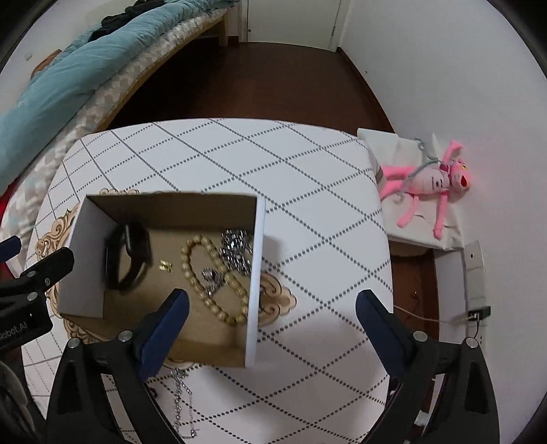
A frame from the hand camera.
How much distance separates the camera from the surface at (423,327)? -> around 58.4cm
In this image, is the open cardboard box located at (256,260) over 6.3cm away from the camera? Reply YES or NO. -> YES
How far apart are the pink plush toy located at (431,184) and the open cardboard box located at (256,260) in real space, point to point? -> around 64.2cm
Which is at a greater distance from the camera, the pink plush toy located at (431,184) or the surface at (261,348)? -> the pink plush toy located at (431,184)
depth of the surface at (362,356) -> around 17.4cm
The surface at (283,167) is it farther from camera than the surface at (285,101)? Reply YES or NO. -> NO
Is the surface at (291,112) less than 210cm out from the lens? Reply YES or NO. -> YES
